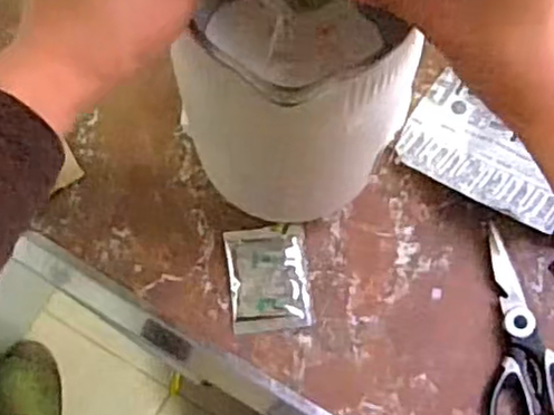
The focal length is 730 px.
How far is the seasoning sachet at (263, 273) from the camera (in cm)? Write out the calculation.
Opposite edges: (262, 227), (273, 332)
Physical span ≈ 8.9 cm
Apparent span = sqrt((273 - 262)^2 + (332 - 227)^2) = 106 px
Distance = focal length * physical span / apparent span = 730 * 8.9 / 106 = 61.3 cm
